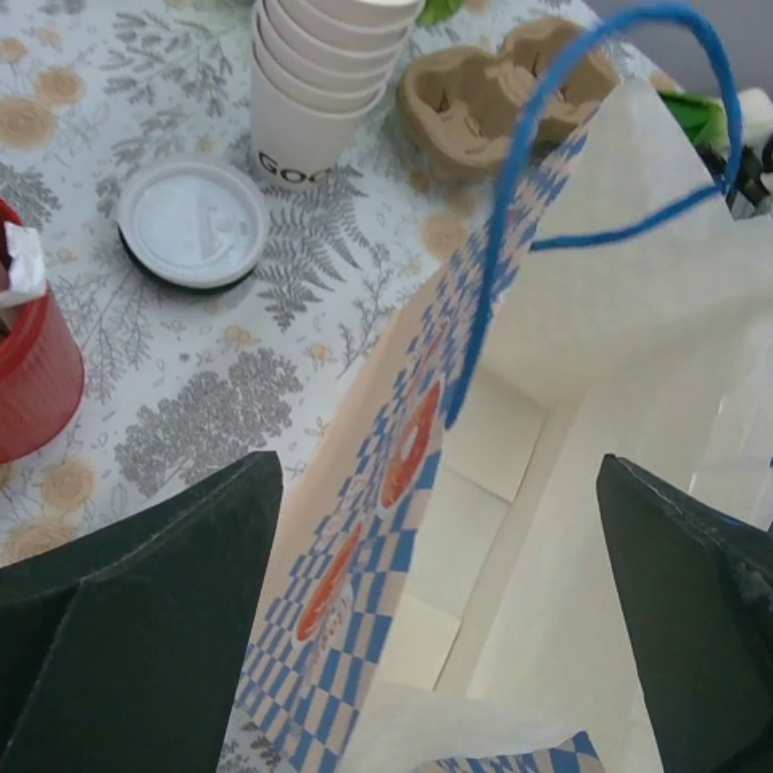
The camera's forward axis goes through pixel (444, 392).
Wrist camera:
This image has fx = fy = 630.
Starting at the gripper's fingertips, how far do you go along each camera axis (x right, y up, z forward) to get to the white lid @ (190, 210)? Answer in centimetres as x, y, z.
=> (-17.0, 14.1, 27.5)
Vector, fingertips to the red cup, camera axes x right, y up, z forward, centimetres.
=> (-20.2, 1.3, 14.5)
